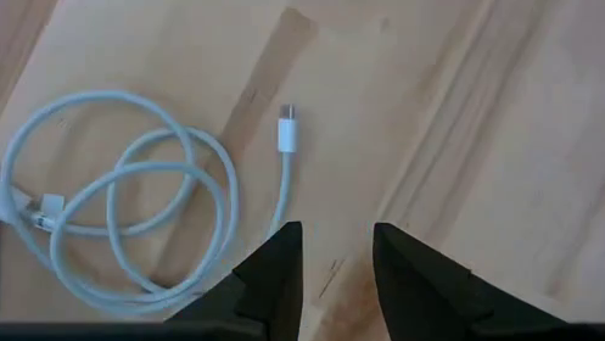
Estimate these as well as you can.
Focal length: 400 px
Measured from the camera, the plug at (287, 134) is 20 cm away.
Along the camera's viewing axis, the surface at (375, 20) is 20 cm out.
The surface at (525, 128) has a depth from the camera of 23 cm.
